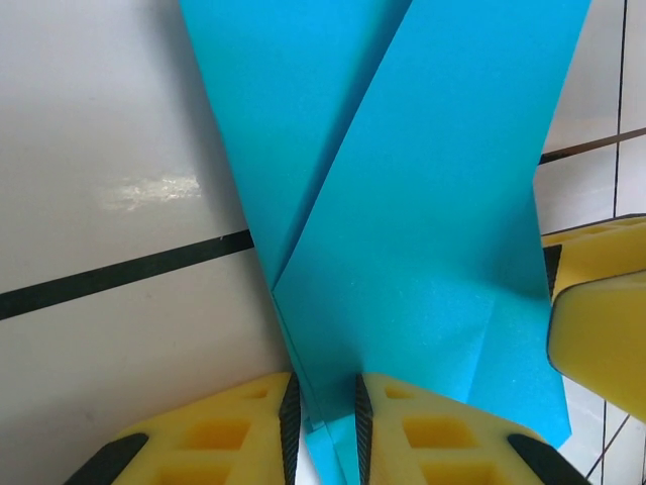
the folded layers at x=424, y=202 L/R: right
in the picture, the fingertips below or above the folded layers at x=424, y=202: below
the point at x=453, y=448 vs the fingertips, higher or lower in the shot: lower
